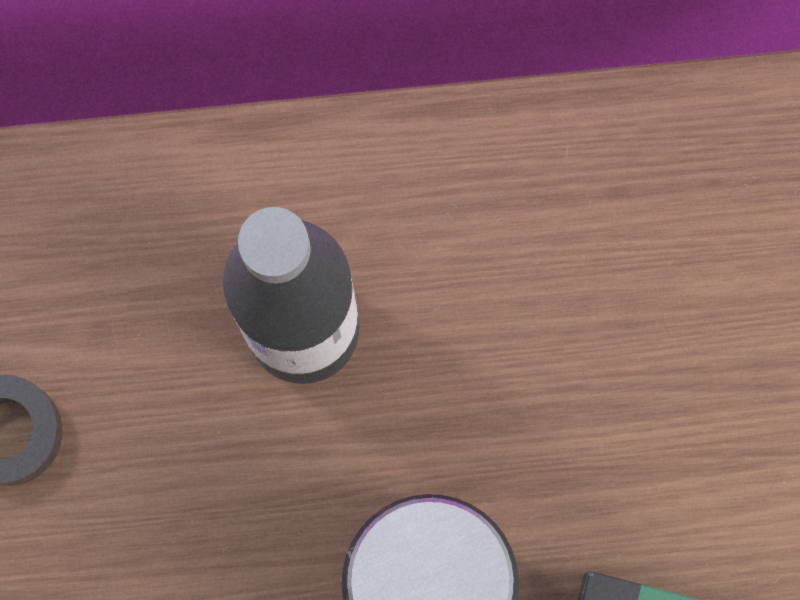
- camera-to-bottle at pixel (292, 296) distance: 0.950 m
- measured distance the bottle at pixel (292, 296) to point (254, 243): 0.054 m
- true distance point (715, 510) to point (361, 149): 0.269 m
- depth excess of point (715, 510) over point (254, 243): 0.209 m
